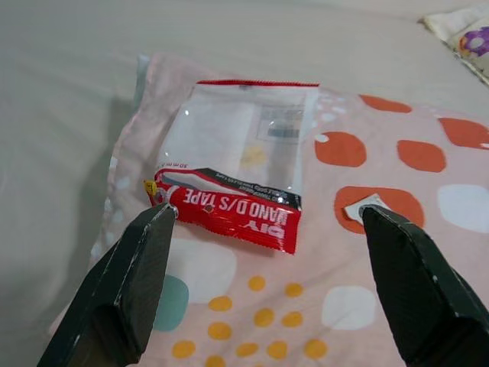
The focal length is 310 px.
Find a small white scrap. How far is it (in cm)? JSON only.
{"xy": [354, 210], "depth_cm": 26.0}
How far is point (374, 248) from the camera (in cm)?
10.1
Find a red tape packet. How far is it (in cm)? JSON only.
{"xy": [225, 210], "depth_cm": 22.8}
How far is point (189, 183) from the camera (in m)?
0.23
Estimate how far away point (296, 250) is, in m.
0.24
